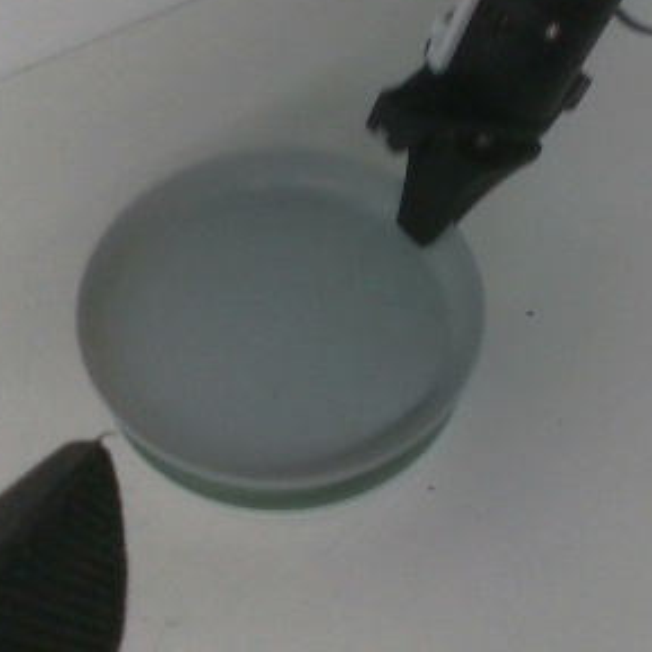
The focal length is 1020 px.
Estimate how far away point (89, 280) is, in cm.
51.1
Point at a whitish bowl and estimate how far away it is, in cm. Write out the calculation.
Position in the image: (267, 328)
Opposite edges: (149, 191), (414, 455)
Apparent size = √((414 − 149)² + (455 − 191)²) = 374 px
Real size ≈ 19.7 cm
Depth = focal length × real size / apparent size = 1020 × 19.7 / 374 = 53.7 cm
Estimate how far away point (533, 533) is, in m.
0.499
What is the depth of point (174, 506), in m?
0.495
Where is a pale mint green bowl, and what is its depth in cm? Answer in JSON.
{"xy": [287, 490], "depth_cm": 47.5}
